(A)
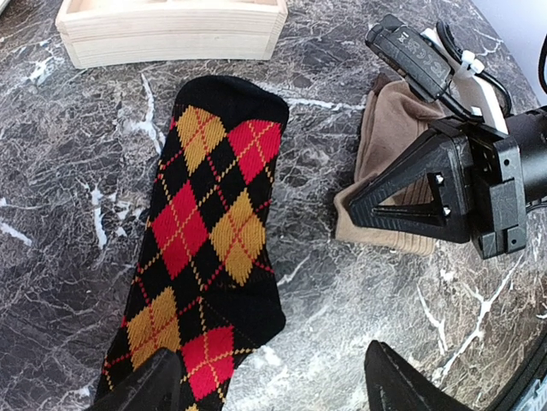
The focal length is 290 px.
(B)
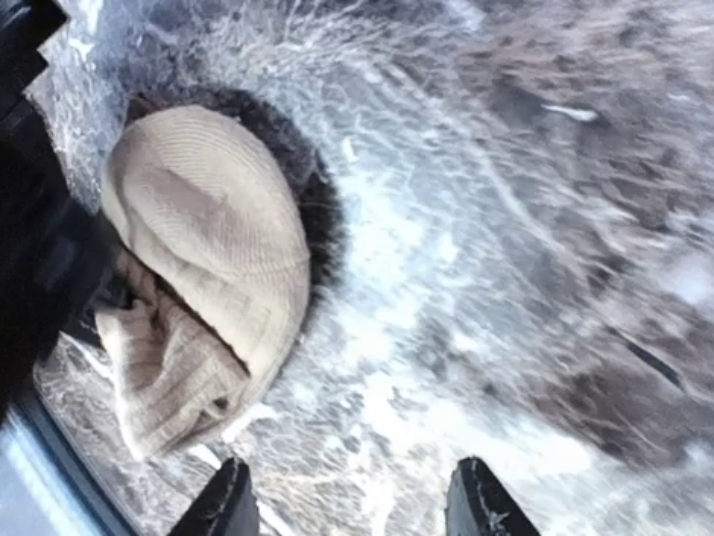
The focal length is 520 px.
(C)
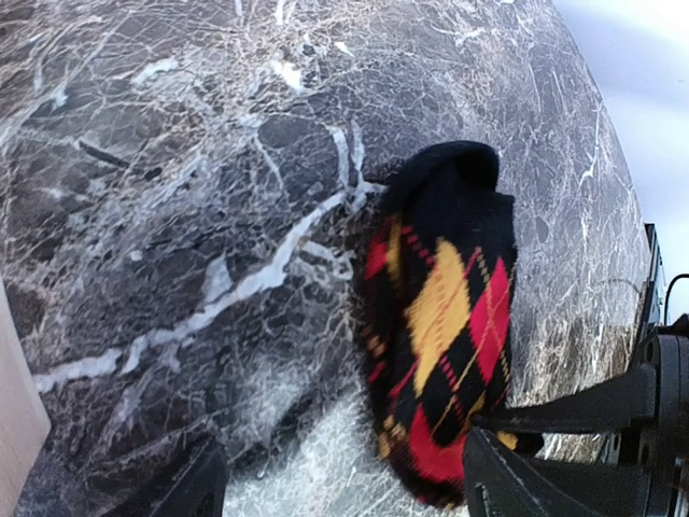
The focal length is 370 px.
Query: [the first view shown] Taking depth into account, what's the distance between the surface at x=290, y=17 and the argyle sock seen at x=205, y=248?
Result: ~8.8 inches.
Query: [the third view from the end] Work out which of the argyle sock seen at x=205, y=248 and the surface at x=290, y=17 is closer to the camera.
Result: The argyle sock seen at x=205, y=248.
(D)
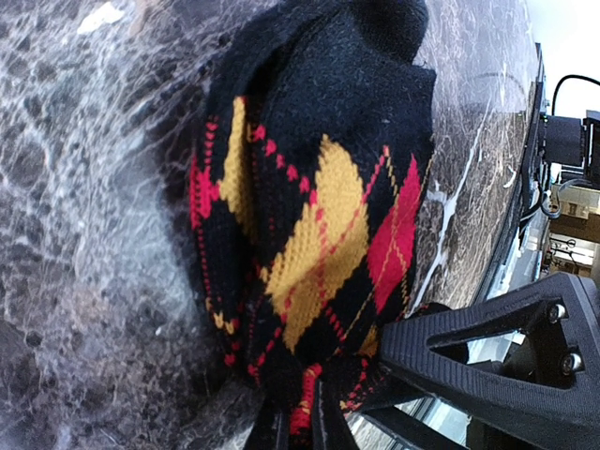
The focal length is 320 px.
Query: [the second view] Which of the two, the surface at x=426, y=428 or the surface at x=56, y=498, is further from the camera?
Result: The surface at x=56, y=498.
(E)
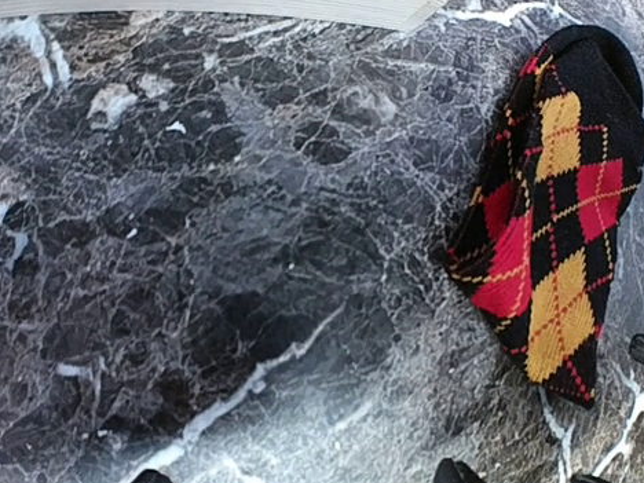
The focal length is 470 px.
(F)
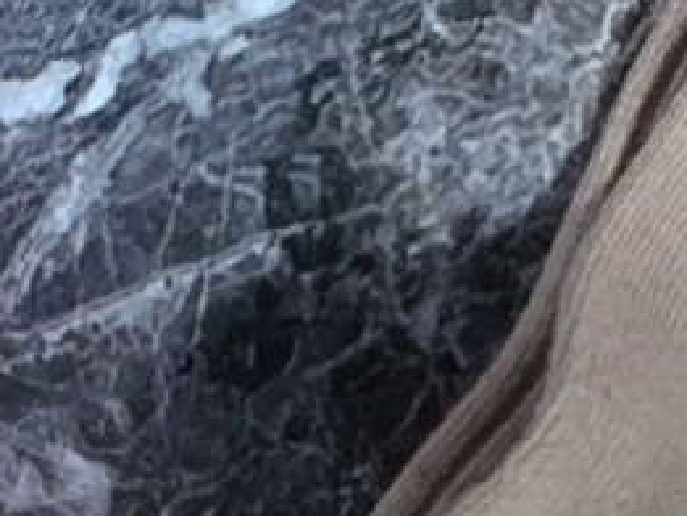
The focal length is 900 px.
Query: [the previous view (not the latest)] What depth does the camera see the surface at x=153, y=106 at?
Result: ~5.4 inches.
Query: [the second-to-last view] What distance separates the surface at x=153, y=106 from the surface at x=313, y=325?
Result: ~3.4 inches.
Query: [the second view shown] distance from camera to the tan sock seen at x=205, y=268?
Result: ~5.0 inches.
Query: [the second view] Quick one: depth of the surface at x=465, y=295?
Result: ~4.4 inches.
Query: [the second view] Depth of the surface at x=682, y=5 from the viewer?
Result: ~2.9 inches.
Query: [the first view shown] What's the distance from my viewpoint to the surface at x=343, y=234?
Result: ~7.6 inches.
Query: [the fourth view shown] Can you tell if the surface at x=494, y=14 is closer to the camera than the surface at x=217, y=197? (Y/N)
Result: N.
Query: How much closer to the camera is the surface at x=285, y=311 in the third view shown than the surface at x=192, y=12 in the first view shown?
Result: 1.8 inches.
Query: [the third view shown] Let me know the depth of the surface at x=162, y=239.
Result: ~3.7 inches.
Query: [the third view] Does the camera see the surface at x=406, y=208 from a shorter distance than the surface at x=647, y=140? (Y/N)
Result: Y.
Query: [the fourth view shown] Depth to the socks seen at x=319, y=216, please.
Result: ~2.8 inches.
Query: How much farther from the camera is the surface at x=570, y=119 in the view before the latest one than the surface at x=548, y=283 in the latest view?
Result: 3.2 inches.
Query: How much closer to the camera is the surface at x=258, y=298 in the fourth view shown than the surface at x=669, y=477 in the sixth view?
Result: 0.9 inches.
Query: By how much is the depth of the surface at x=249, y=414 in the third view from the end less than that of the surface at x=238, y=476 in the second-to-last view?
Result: 2.0 inches.
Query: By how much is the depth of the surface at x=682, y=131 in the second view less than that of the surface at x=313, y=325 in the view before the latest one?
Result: 2.8 inches.
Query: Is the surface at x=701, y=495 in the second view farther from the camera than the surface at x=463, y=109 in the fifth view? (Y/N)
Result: N.
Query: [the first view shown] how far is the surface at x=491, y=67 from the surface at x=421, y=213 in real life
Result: ~14.3 inches.
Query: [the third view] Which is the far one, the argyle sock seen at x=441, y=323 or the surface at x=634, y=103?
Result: The surface at x=634, y=103.
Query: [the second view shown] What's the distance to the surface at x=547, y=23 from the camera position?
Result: ~3.5 inches.
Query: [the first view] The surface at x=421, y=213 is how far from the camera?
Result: ~6.8 inches.
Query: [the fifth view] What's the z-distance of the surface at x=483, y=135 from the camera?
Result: ~7.1 inches.
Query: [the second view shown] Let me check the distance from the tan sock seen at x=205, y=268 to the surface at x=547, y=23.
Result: ~3.8 inches.
